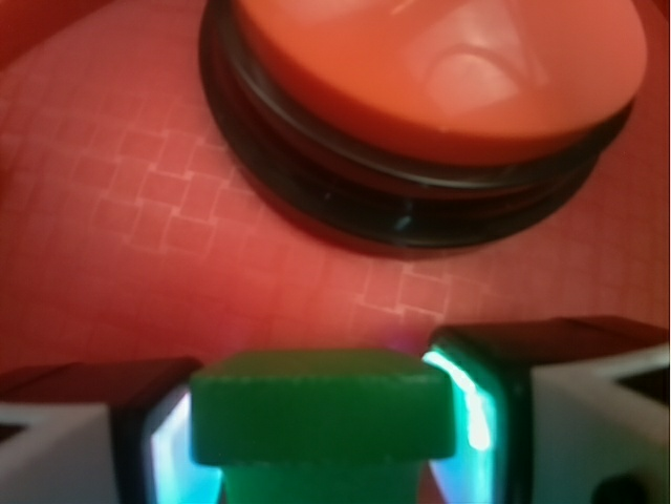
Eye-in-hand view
Operator: Find the distance between the spot at pixel (336, 209) and the camera. I need it in inches. Digits only.
Robot: 2.5
Operator: Distance, the spot at pixel (520, 201) to the spot at pixel (117, 344) (inches)? Digits only.
Robot: 3.2
Operator: Using depth, how far is the spot at pixel (145, 190) from the spot at pixel (279, 251) (inches)? Digits only.
Robot: 1.2
